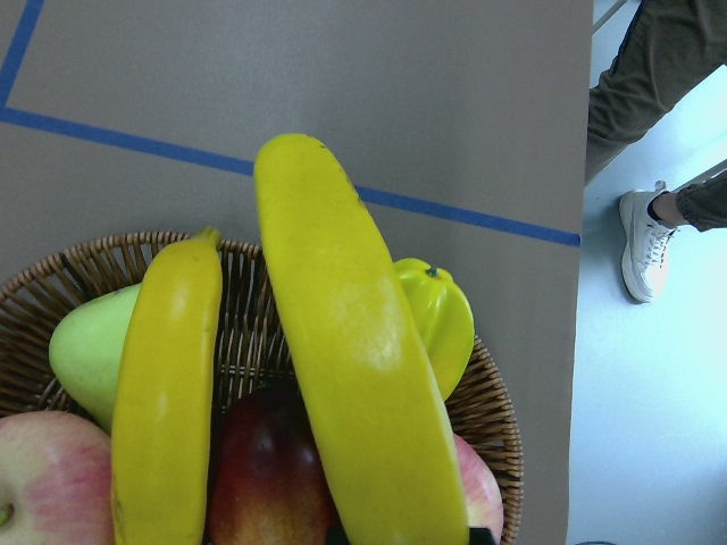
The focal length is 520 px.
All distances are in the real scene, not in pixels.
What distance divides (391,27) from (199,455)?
1.084 ft

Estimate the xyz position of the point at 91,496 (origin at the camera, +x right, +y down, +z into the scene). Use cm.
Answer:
(-11.4, 9.5, 21.9)

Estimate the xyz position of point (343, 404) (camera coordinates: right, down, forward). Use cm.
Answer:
(-0.5, 3.5, 13.5)

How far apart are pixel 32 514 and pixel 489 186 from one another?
1.059ft

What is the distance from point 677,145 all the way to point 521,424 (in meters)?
1.468

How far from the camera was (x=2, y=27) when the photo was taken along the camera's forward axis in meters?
0.338

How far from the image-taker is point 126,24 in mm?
354

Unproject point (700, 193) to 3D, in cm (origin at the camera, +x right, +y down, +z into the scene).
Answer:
(74.0, -17.0, 114.9)

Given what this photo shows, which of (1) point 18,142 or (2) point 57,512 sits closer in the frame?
(2) point 57,512

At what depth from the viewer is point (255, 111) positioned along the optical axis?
1.175 feet

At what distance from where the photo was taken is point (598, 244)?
1.365 m

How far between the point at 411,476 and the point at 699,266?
61.65 inches

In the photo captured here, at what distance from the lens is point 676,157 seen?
1.481 meters

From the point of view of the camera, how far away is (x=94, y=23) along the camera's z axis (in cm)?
35.0

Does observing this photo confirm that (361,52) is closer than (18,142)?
No

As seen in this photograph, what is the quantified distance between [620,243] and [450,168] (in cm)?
117.7

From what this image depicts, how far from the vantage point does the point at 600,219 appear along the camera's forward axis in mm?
1383

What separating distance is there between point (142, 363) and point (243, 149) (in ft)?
0.641

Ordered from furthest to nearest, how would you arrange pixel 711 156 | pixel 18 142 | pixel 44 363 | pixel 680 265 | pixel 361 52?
pixel 711 156
pixel 680 265
pixel 361 52
pixel 18 142
pixel 44 363

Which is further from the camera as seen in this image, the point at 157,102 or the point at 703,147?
the point at 703,147

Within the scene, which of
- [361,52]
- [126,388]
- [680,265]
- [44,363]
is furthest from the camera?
[680,265]

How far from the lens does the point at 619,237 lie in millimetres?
1384

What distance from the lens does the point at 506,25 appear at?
413 millimetres
